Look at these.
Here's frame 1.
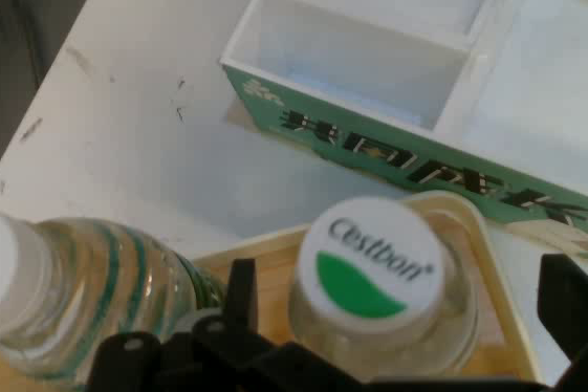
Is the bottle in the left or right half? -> left
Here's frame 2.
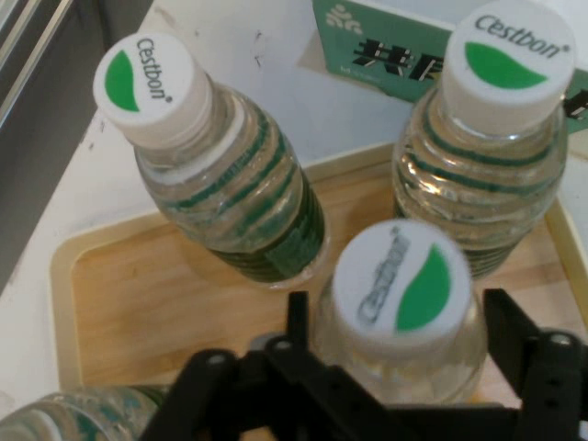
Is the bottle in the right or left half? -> right
